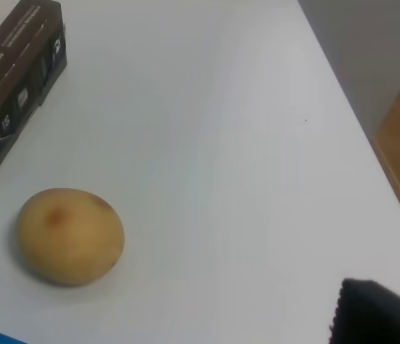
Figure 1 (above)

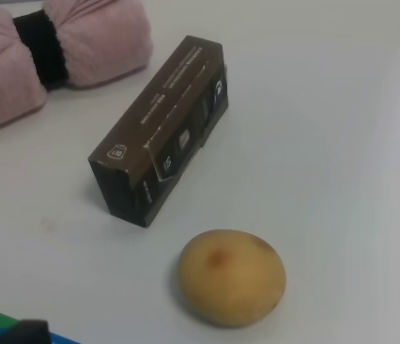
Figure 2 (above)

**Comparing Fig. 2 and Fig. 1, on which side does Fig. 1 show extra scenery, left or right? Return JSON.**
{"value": "right"}

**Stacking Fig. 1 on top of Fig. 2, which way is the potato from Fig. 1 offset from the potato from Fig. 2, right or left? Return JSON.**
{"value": "left"}

